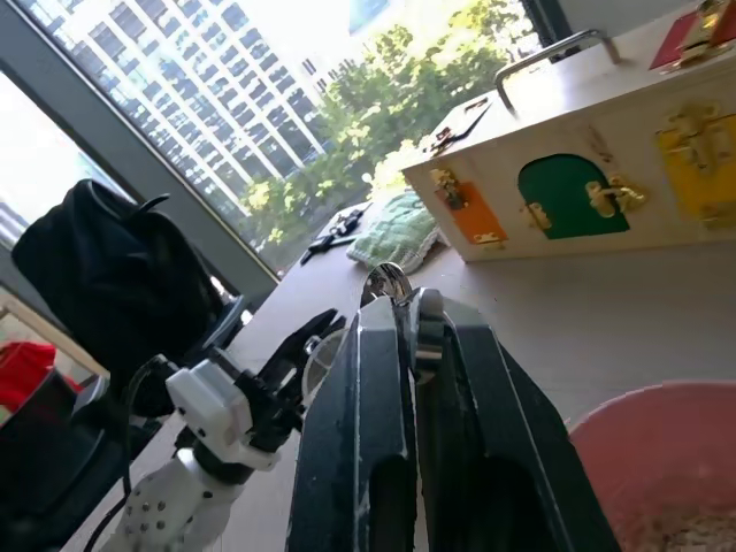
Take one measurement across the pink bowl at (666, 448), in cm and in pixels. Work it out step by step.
Actual span ~ 5.8 cm
Opposite edges: (645, 388), (688, 511)
Span in the image = sqrt((688 - 645)**2 + (511 - 388)**2) = 130 px
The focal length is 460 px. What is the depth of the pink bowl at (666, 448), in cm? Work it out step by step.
Depth = focal length * actual span / span in the image = 460 * 5.8 / 130 = 20.5 cm
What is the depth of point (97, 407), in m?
0.947
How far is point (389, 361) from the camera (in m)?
0.071
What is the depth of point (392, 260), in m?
0.586
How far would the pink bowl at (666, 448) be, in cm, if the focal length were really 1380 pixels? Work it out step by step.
Depth = focal length * actual span / span in the image = 1380 * 5.8 / 130 = 61.6 cm
